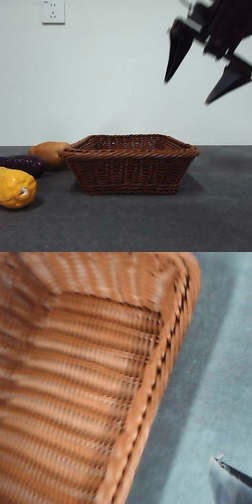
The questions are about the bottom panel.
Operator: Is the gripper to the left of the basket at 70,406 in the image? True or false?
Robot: False
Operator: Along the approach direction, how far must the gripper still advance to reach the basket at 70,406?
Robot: 0.166 m
